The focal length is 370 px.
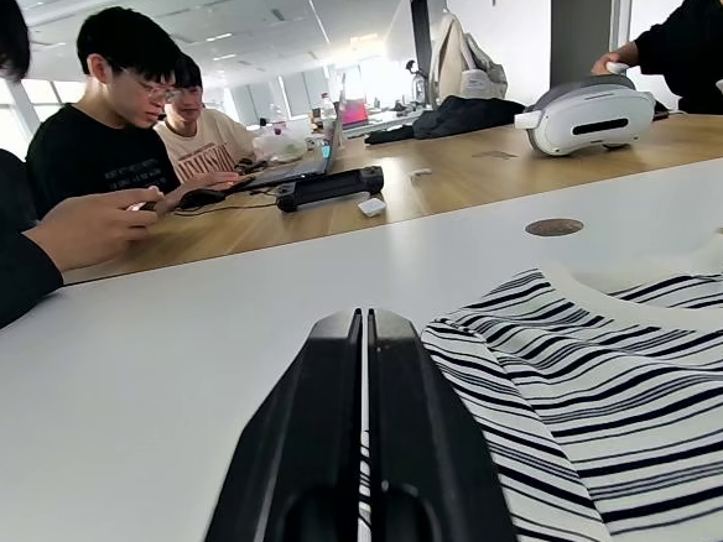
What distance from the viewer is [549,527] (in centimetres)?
11.8

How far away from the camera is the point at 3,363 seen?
1.060 ft

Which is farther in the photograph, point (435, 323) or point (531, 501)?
point (435, 323)

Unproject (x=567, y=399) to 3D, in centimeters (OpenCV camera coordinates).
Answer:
(9.5, 5.9, 16.5)

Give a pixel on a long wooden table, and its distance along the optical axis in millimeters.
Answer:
(495, 167), 621 millimeters

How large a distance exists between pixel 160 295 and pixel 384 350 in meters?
0.38

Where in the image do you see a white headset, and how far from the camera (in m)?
(588,111), 0.587 m

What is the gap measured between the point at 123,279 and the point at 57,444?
296 millimetres

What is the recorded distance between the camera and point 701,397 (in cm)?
15.0

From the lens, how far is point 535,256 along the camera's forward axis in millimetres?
305

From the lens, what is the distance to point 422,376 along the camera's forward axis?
6.6 cm

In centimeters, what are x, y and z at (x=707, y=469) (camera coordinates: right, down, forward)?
(12.4, 7.1, 12.3)

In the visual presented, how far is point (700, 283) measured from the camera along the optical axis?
222 millimetres

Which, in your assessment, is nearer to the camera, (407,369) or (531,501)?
(407,369)

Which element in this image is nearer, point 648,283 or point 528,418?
point 528,418

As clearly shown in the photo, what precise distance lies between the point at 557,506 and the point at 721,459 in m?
0.06

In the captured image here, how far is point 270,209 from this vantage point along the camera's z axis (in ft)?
2.27

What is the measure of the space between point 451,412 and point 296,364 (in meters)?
0.03

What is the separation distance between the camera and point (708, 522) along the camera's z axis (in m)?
0.11
